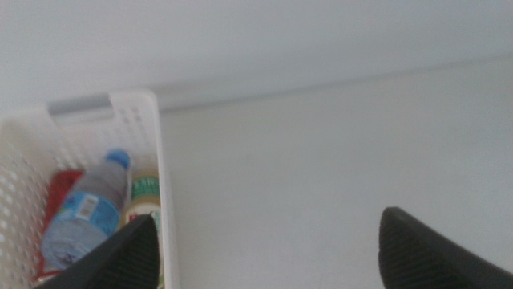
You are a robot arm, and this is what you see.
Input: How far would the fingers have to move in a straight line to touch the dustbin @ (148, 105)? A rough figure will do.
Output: 37 centimetres
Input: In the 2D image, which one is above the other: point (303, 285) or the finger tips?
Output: the finger tips
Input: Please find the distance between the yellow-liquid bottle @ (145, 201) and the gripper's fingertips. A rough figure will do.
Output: 35 centimetres
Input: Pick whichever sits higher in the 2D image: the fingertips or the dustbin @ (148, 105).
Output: the dustbin @ (148, 105)
